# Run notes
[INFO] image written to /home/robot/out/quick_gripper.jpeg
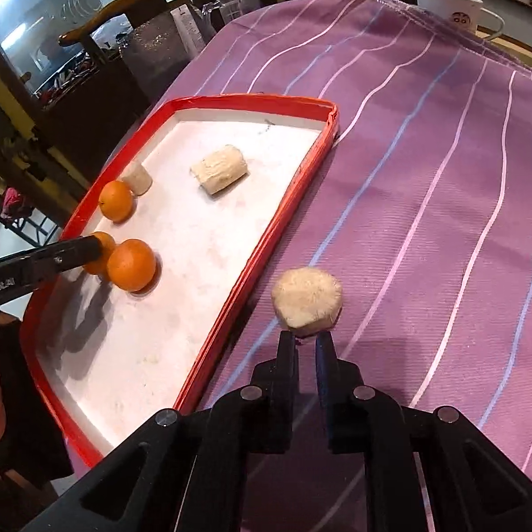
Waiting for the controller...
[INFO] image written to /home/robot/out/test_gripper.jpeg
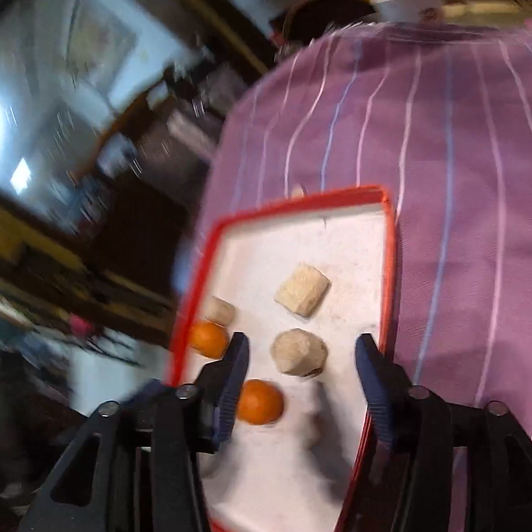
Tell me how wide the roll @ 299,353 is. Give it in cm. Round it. 4 cm
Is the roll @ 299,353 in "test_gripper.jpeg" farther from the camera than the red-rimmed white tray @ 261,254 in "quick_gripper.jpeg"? yep
